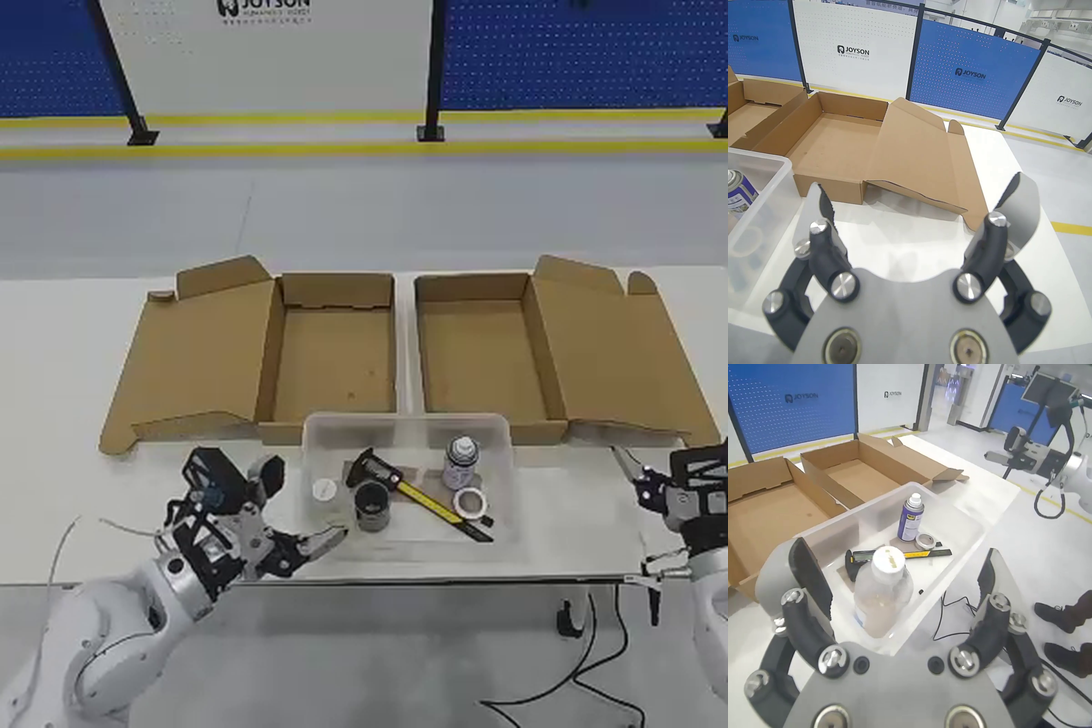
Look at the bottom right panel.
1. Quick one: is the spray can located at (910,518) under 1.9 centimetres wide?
No.
